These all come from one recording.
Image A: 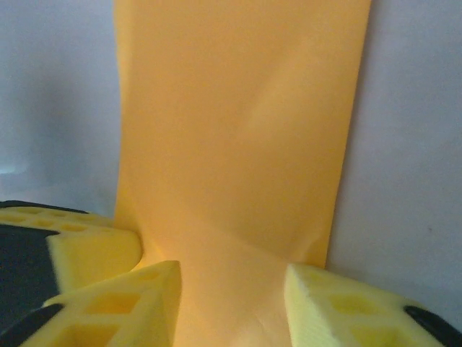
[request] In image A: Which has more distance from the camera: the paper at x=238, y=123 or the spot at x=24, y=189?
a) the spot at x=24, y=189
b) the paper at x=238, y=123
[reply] a) the spot at x=24, y=189
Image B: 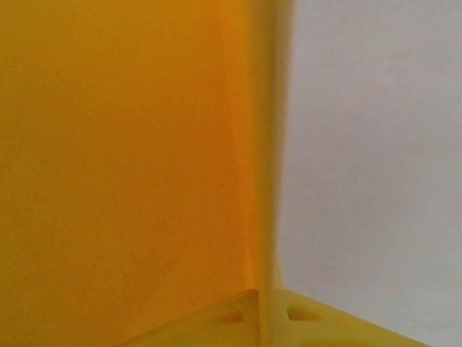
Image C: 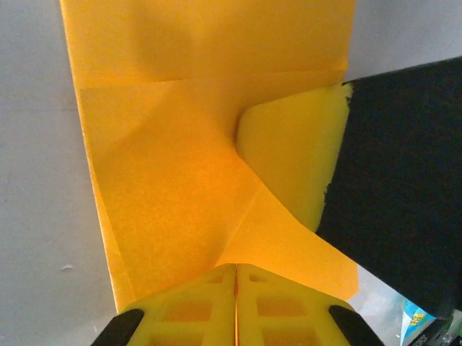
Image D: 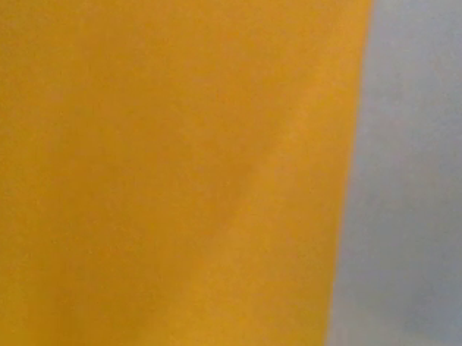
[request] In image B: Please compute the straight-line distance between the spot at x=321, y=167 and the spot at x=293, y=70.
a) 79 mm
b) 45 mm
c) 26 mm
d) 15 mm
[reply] b) 45 mm
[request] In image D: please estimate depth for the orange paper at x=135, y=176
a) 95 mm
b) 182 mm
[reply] a) 95 mm
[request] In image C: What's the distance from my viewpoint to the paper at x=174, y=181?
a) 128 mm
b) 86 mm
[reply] b) 86 mm
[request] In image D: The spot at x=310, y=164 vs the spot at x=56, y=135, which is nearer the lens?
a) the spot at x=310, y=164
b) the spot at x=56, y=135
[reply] b) the spot at x=56, y=135
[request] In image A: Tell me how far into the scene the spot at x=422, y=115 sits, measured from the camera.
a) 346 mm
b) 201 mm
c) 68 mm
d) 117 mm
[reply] c) 68 mm
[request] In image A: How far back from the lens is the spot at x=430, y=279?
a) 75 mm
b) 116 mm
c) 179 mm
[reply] a) 75 mm
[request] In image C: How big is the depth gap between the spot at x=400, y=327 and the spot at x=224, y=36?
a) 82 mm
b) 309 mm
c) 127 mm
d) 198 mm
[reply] d) 198 mm
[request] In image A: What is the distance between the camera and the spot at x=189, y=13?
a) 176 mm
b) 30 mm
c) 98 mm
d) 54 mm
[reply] c) 98 mm
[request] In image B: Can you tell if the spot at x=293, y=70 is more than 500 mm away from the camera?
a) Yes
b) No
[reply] b) No
